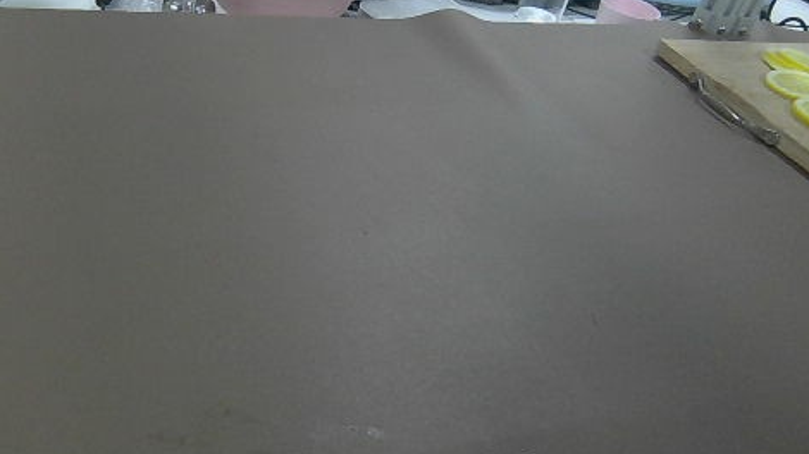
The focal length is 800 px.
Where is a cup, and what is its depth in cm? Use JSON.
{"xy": [617, 9], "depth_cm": 102.3}
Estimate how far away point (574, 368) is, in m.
0.442
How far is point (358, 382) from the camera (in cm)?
40.6
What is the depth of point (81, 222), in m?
0.466
